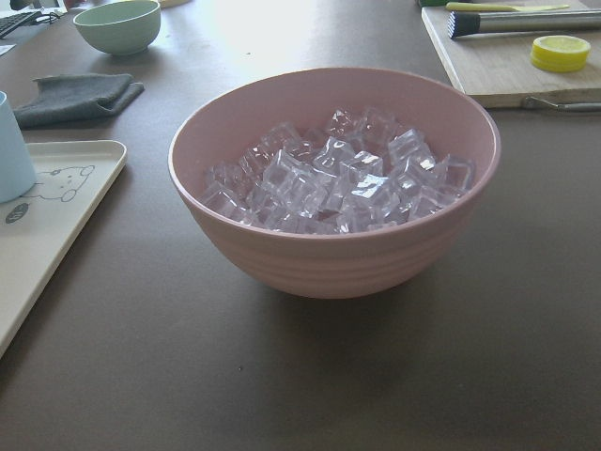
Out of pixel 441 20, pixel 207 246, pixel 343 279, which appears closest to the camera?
pixel 343 279

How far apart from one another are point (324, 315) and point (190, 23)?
61.2 centimetres

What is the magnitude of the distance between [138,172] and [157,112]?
4.59 inches

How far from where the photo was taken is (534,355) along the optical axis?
24.6 centimetres

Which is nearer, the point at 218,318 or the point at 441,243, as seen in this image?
the point at 441,243

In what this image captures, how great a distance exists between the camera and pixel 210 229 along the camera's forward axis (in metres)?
0.223

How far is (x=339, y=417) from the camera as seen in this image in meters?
0.232

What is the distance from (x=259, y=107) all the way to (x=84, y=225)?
18.1 centimetres

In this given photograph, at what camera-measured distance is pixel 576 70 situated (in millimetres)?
443

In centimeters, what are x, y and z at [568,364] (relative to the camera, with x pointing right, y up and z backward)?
(14.7, -7.5, -24.0)

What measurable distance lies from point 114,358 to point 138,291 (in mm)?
52

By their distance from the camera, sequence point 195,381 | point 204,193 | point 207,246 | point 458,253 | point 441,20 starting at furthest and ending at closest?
point 441,20 → point 207,246 → point 458,253 → point 204,193 → point 195,381

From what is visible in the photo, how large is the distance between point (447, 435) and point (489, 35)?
0.480 m

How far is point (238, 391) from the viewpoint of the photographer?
248mm

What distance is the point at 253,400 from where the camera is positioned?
0.243 m

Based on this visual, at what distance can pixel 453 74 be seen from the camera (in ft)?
1.528

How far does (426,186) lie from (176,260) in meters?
0.188

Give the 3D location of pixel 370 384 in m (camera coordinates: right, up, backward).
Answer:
(0.039, -0.087, -0.243)

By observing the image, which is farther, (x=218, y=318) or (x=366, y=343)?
(x=218, y=318)

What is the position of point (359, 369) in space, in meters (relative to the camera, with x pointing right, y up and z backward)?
(0.033, -0.081, -0.250)

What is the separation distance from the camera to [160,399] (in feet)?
0.819

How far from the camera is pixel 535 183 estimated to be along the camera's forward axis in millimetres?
350

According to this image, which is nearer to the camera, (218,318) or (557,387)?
(557,387)
